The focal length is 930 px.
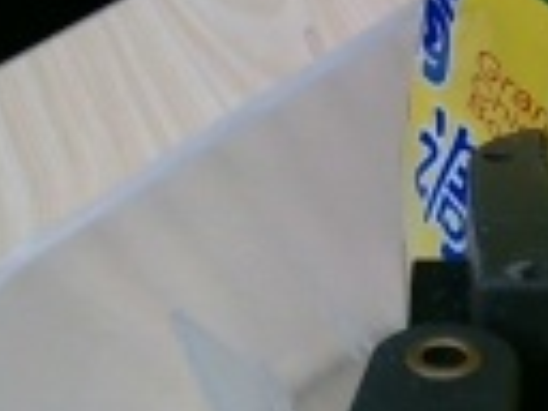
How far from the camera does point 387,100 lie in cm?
20.4

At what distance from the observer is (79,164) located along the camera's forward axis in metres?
0.332

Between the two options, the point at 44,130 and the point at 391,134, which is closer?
the point at 391,134

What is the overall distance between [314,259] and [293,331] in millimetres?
25

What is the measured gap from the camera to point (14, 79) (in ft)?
1.205

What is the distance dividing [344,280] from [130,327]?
0.180 feet

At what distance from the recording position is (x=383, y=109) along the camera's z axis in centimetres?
20.6

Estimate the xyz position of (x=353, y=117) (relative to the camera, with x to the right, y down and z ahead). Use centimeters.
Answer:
(1.8, -1.9, 20.4)

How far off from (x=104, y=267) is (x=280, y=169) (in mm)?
41

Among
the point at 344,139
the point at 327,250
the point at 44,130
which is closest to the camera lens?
the point at 344,139

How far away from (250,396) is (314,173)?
74 millimetres

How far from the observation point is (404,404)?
0.220ft

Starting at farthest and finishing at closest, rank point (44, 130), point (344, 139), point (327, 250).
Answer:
point (44, 130), point (327, 250), point (344, 139)

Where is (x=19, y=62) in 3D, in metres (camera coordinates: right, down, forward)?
(-0.094, -0.055, 0.372)

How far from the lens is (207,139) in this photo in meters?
0.195

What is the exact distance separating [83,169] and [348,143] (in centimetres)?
14.6

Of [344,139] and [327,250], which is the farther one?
[327,250]

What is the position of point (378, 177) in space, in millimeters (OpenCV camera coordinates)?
(25, -7, 221)

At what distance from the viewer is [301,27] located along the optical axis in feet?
1.082

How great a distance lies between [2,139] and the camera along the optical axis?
0.352 metres

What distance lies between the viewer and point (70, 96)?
0.351 meters
